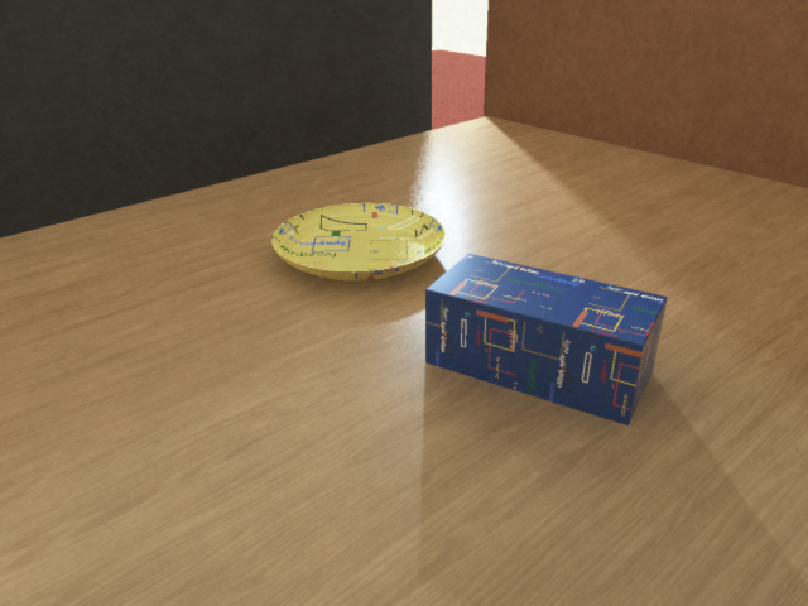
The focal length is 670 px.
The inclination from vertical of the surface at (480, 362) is 0°.
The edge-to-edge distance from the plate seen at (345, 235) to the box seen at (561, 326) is 8.8 cm.
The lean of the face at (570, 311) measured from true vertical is 90°.
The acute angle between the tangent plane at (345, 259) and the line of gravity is 90°.
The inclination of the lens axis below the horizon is 29°.
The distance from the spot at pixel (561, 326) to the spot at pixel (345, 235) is 36.8 cm.
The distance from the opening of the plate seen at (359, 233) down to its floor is 2.1 cm.
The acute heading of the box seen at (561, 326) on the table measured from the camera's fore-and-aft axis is 59°.
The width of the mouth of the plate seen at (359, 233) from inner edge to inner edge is 18.5 cm.
